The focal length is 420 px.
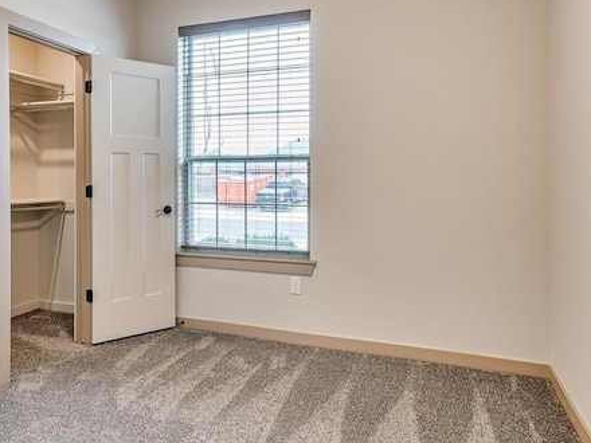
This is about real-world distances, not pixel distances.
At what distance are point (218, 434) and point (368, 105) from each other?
2.13 metres

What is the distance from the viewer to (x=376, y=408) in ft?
7.41

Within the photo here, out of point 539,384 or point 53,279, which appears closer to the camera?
point 539,384

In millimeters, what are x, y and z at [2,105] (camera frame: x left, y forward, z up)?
(1679, 2253, 664)

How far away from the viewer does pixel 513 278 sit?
2.70 m

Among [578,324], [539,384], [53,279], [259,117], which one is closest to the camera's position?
[578,324]

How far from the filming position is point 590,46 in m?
1.88

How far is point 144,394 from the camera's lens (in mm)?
2315

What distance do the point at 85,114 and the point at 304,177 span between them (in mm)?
1636

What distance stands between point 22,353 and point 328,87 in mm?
2752

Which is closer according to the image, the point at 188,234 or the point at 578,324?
the point at 578,324

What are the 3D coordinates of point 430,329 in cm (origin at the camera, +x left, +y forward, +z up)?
(-86, 287, -69)

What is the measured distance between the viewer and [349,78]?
2.87 meters

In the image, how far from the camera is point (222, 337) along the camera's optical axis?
321cm

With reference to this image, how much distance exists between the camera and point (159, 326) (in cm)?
325

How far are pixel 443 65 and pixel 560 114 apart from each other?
734 mm

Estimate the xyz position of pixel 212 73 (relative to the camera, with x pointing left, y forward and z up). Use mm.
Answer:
(658, 3224, 1181)

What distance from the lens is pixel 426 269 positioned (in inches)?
112

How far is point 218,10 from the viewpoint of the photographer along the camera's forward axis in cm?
312

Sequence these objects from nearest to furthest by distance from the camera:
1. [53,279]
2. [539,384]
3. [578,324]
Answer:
[578,324] → [539,384] → [53,279]

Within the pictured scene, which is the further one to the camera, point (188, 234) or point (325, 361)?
point (188, 234)

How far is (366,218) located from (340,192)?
0.25m

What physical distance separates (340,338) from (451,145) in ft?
4.91
